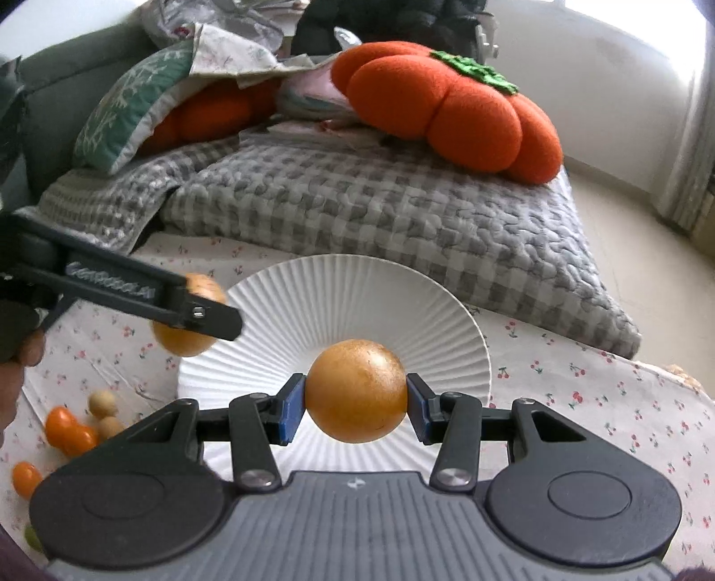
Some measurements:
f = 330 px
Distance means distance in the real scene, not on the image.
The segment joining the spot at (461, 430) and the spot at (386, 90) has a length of 38.6 cm.
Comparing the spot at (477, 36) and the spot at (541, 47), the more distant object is the spot at (541, 47).
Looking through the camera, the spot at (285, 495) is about 5.2 cm away.
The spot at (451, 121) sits 33.1 cm from the camera.
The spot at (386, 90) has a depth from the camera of 33.6 cm.
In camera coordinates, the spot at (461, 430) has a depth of 7.7 cm.
